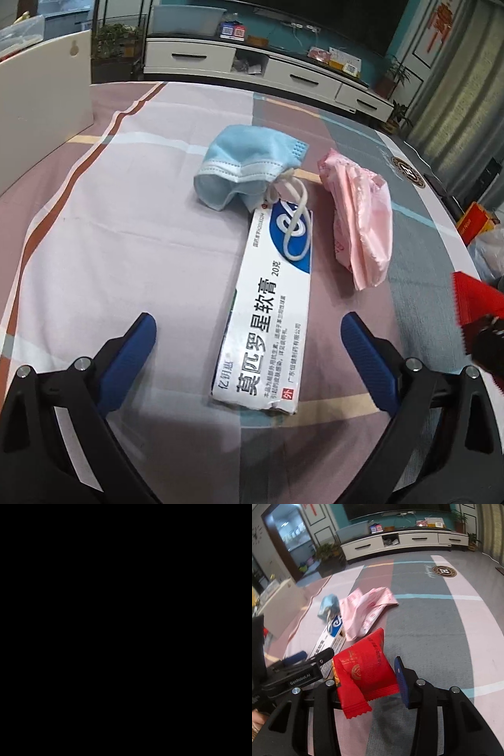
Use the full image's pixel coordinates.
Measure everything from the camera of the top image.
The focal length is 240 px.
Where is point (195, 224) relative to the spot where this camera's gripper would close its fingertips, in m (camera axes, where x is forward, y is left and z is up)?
(0.026, 0.035, 0.052)

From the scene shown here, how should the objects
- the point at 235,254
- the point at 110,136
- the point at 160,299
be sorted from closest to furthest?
1. the point at 160,299
2. the point at 235,254
3. the point at 110,136

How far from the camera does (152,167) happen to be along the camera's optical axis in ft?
0.584

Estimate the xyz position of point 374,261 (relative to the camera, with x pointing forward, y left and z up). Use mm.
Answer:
(126, -72, -6)

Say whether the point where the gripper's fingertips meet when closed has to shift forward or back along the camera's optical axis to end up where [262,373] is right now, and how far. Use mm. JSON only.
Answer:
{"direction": "back", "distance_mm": 36}

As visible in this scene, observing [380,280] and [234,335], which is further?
[380,280]

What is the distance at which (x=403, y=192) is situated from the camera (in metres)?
0.284

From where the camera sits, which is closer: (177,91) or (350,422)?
(350,422)

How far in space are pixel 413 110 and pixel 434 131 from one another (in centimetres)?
33.3

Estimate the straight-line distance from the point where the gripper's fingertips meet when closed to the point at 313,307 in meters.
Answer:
0.044

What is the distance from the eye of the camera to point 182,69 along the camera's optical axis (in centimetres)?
120.4

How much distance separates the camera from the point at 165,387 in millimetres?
98

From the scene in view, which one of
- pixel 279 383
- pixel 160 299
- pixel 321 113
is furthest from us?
pixel 321 113

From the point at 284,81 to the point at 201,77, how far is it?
58.9 centimetres

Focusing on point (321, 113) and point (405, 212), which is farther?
point (321, 113)

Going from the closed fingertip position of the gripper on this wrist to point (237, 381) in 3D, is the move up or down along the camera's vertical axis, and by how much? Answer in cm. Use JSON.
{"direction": "down", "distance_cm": 2.2}

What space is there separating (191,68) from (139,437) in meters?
1.777

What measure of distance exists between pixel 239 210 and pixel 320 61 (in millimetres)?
1997

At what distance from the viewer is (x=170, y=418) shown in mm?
89

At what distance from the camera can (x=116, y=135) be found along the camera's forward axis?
0.633 feet

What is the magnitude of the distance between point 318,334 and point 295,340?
0.035m

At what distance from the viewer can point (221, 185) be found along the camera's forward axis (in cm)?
14.7

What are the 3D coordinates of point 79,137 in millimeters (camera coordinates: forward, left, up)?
(180, 182, 120)

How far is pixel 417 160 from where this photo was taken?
70.56 inches

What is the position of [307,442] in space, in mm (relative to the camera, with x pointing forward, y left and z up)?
(96, -30, -103)

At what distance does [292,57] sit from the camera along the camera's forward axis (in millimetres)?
1237

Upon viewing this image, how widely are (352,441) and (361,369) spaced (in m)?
0.064
